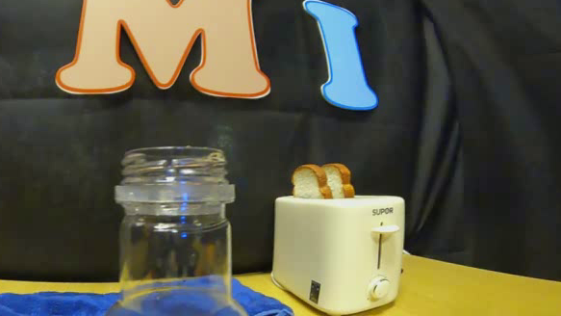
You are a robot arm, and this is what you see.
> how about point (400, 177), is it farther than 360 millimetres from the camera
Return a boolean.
True
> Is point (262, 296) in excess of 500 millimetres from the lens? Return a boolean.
False
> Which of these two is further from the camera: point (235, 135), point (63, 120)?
Point (235, 135) is farther.
